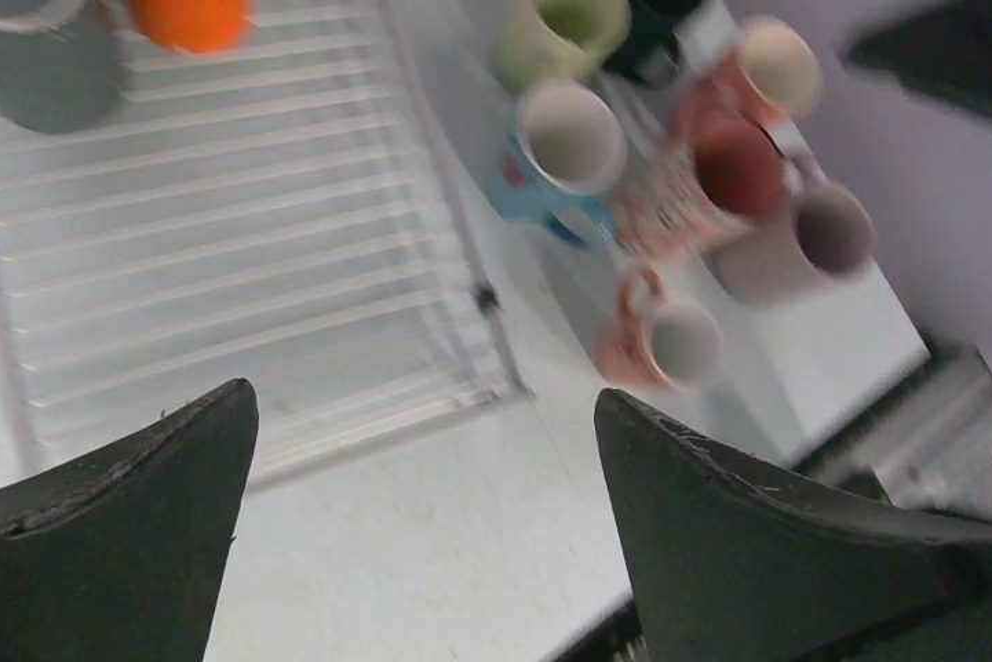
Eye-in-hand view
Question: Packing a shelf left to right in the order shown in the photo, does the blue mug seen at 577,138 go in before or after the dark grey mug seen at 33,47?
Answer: after

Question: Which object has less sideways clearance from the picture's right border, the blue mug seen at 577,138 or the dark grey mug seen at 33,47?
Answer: the blue mug

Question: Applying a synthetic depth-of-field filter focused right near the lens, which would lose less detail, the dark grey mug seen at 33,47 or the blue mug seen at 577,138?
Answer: the dark grey mug

